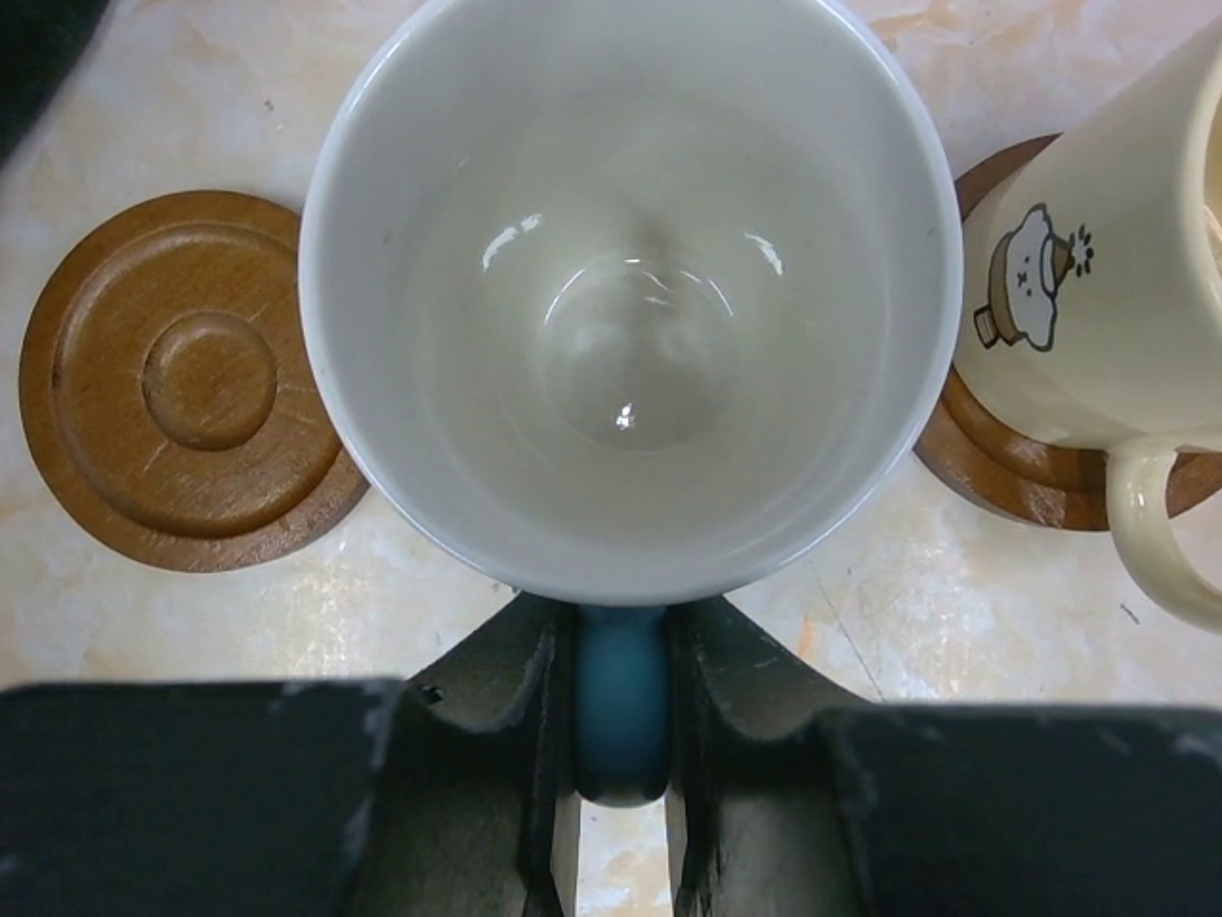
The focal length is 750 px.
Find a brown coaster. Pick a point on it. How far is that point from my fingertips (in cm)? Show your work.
Where the fingertips would meet: pixel (625, 556), depth ≈ 14.9 cm
Brown coaster: pixel (180, 434), depth ≈ 21.6 cm
Forward = object depth − fingertip depth = 21.6 − 14.9 = 6.7 cm
Right of the fingertips ≈ -12.9 cm
Down from the fingertips ≈ -2.7 cm
Distance = √(forward² + right² + down²) = √(6.7² + (-12.9)² + (-2.7)²) = 14.8 cm
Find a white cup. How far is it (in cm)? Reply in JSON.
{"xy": [634, 258], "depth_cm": 15.8}
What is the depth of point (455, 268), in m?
0.12
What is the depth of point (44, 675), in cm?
22.2
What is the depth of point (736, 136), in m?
0.12
